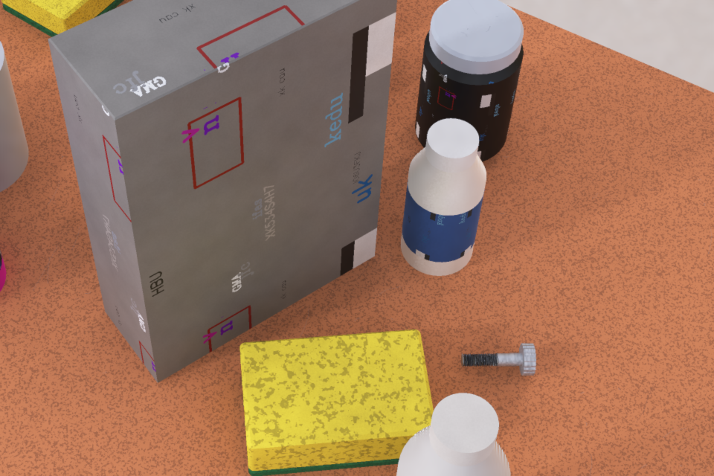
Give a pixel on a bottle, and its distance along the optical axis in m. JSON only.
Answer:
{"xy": [443, 199], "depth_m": 0.771}

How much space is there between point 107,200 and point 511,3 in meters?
1.65

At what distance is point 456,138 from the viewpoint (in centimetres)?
75.9

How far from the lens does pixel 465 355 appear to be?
78.3 centimetres

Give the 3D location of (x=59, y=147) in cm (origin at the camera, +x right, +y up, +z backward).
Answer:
(-19.8, 6.0, -88.0)

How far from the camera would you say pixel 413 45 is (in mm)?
949

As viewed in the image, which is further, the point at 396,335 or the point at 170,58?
the point at 396,335

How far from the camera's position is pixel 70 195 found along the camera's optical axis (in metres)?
0.86

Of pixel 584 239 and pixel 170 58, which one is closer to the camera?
pixel 170 58

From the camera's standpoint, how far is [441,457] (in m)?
0.59

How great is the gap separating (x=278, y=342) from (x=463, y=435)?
0.20 meters

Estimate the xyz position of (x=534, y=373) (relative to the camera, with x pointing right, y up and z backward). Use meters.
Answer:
(0.105, -0.080, -0.782)

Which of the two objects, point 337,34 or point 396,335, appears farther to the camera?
point 396,335

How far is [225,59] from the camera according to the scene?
61.2 centimetres

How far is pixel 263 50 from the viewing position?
620 mm

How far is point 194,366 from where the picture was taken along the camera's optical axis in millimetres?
786

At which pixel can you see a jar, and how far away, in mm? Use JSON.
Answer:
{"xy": [471, 70], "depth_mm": 809}

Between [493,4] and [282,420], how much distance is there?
0.30 metres

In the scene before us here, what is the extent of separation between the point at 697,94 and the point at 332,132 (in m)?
0.34
